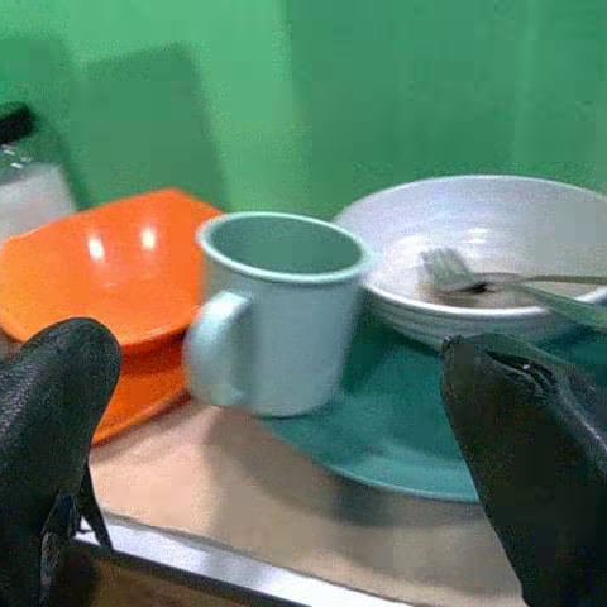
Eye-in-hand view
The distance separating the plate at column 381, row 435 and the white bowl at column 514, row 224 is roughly 16.0 cm.
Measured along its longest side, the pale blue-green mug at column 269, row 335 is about 10.0 cm.
